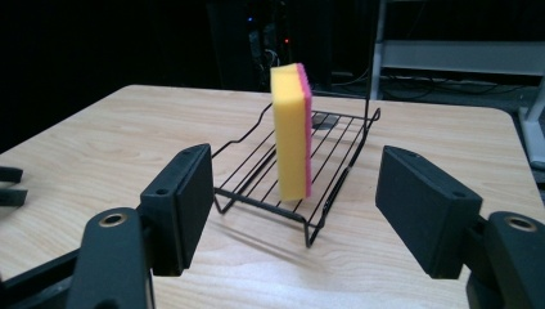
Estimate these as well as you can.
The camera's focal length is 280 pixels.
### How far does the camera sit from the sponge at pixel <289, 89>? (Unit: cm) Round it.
22 cm

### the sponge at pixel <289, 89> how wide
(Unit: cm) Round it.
3 cm

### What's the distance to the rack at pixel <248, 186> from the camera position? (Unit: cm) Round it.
35 cm

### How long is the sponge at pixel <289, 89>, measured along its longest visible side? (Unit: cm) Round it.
12 cm

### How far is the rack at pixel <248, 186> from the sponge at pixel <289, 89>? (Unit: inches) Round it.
7 in

